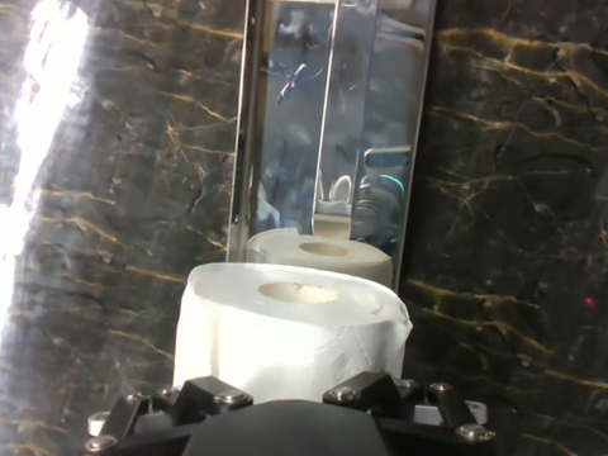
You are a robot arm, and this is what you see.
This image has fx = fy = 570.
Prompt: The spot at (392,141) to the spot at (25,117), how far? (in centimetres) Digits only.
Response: 21.2

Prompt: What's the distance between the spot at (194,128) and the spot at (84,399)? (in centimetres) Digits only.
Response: 17.9

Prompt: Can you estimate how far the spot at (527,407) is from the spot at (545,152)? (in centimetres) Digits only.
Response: 14.9

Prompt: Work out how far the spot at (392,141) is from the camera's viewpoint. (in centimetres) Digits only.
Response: 32.0

